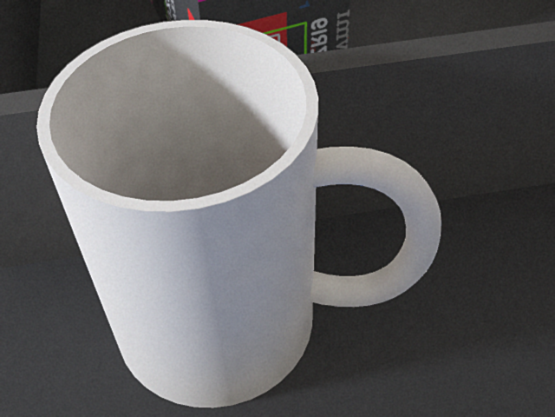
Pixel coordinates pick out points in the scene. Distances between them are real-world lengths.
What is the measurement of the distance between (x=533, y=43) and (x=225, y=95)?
0.104 metres

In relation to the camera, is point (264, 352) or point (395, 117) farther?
point (395, 117)

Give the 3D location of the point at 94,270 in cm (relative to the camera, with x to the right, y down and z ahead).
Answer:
(-5.0, 1.7, 19.7)

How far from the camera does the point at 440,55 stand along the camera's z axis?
234 millimetres

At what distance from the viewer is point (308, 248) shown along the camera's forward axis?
0.680 feet

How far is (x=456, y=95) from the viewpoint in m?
0.249

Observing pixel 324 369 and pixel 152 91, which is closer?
pixel 152 91

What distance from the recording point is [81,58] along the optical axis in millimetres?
194

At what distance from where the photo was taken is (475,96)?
251 mm

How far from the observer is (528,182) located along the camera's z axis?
0.962 ft

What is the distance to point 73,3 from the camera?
382 mm

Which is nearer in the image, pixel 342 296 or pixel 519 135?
pixel 342 296

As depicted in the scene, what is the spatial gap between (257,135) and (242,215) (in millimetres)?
66

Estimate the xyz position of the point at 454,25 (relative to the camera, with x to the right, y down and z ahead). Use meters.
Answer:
(0.090, -0.092, 0.362)

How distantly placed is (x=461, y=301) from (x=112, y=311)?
4.97 inches

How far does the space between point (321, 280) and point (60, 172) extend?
0.098 meters

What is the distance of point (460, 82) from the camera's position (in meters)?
0.244
